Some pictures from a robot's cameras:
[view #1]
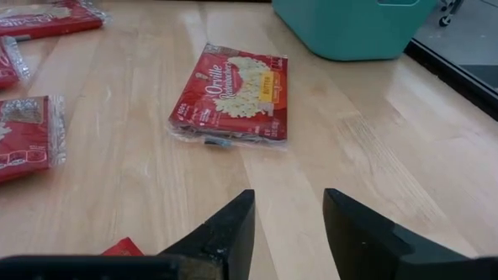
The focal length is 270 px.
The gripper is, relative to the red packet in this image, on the right.
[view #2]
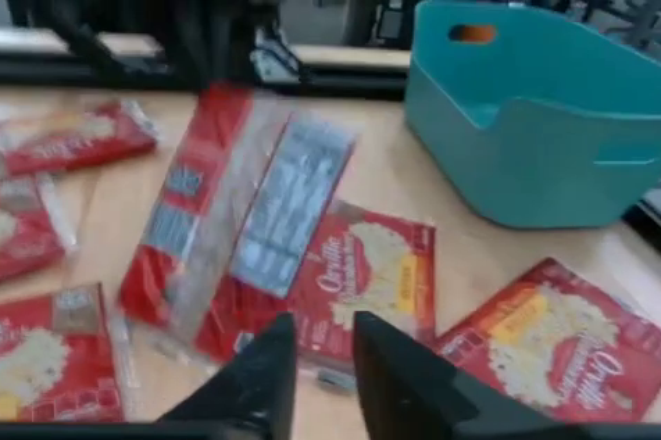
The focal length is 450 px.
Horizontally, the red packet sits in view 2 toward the right.
